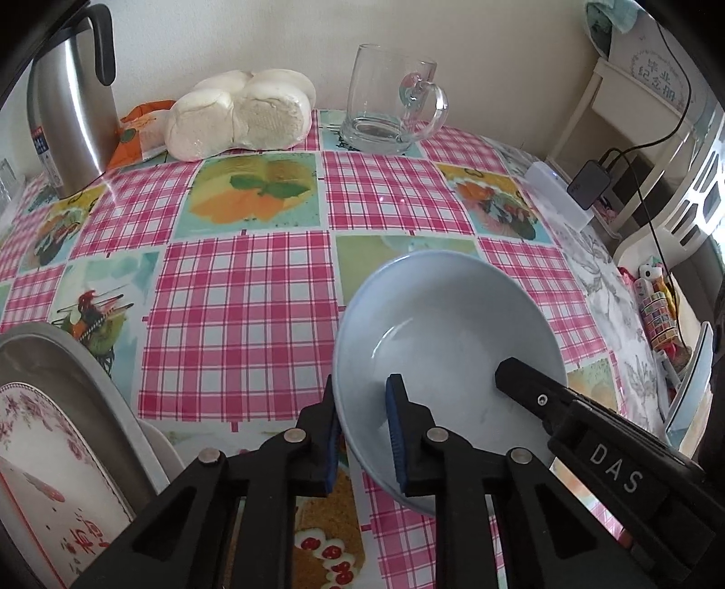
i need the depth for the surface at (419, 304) 5.6 inches
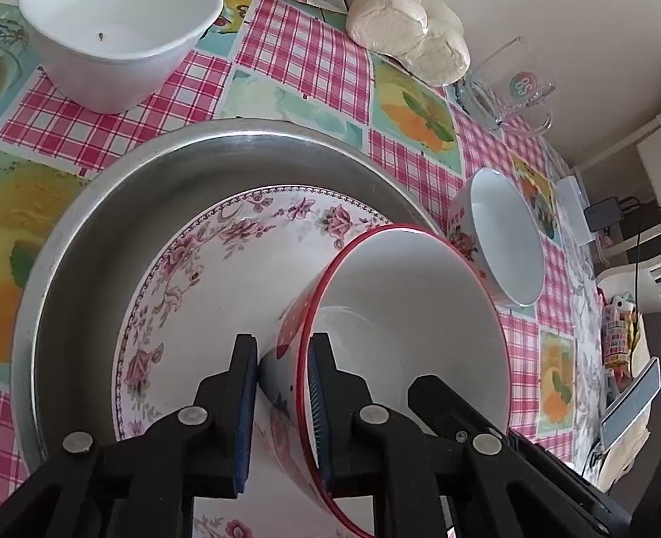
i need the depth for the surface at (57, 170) 6.0 inches
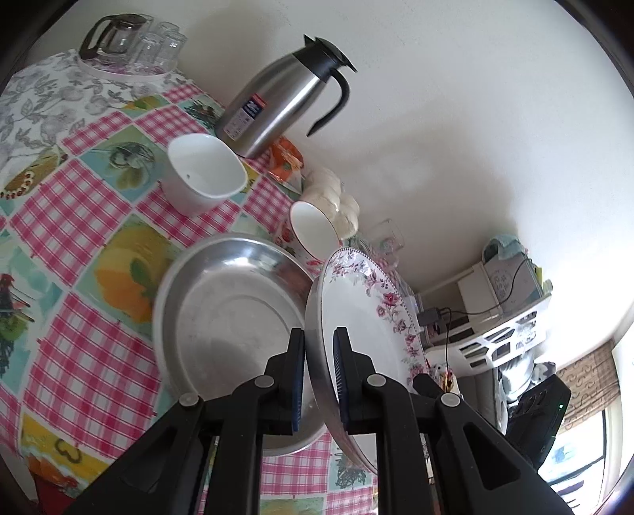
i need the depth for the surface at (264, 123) 14.6 inches
